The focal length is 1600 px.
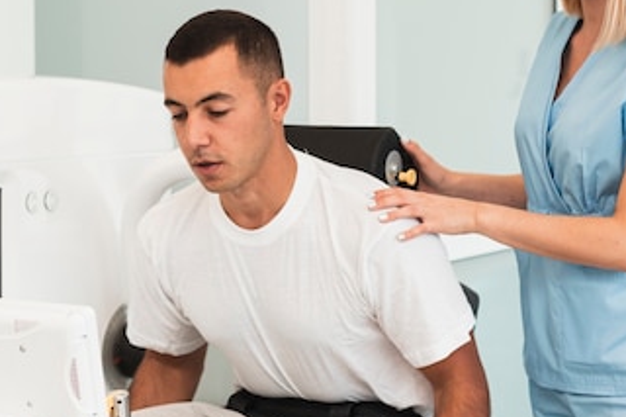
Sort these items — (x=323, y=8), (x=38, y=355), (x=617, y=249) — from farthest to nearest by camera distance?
(x=323, y=8), (x=617, y=249), (x=38, y=355)

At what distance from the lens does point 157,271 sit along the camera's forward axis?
2157 millimetres

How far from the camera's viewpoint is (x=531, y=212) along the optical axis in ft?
7.03

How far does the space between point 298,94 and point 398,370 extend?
2.27 ft

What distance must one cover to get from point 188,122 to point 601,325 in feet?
1.97

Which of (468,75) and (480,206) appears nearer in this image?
(480,206)

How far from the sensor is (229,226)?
209cm

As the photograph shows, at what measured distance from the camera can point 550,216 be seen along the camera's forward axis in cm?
203

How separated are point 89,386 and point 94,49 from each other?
1.38 metres

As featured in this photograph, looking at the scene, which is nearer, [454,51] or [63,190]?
[63,190]

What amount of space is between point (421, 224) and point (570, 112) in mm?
270

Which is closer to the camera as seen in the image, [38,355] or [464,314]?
[38,355]

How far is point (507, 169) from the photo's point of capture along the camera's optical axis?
307cm

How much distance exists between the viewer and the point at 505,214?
2.03 metres

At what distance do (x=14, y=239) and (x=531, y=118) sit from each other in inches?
28.4

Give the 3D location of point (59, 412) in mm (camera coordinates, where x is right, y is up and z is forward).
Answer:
(-256, -206, 1601)

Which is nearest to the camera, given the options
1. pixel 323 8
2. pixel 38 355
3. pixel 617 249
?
pixel 38 355

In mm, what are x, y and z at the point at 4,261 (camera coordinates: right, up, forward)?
(-418, -72, 2151)

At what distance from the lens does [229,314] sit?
2090mm

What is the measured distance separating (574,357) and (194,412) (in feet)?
1.66

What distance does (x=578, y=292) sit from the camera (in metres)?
2.14

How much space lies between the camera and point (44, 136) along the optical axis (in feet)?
7.25

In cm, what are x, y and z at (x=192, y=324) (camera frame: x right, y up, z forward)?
(-16, -16, 218)
